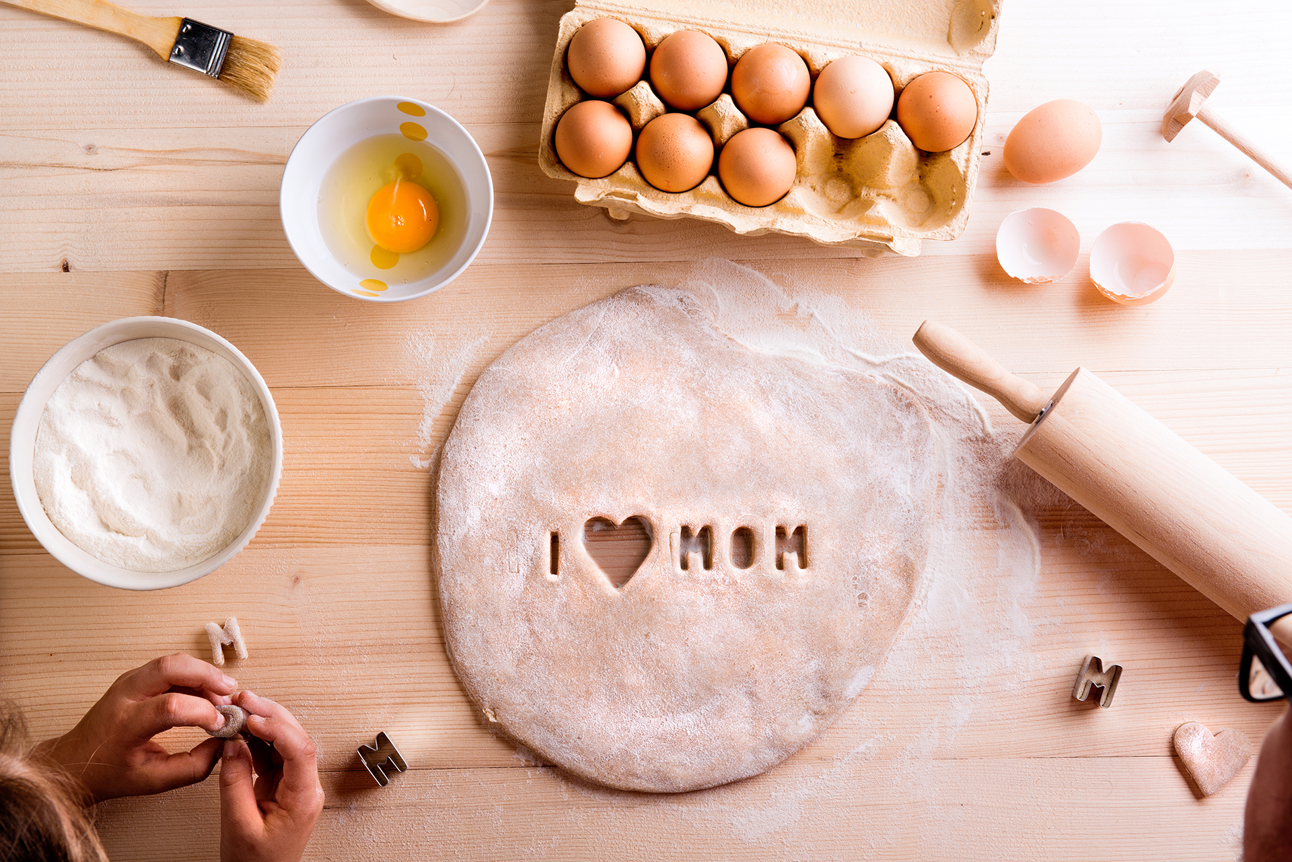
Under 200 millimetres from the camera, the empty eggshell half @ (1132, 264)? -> nope
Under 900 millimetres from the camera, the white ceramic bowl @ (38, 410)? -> yep
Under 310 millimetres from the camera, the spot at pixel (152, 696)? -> nope
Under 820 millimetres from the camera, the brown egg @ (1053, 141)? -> yep
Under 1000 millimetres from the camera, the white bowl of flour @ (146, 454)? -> yep
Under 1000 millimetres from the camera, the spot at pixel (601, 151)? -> yep
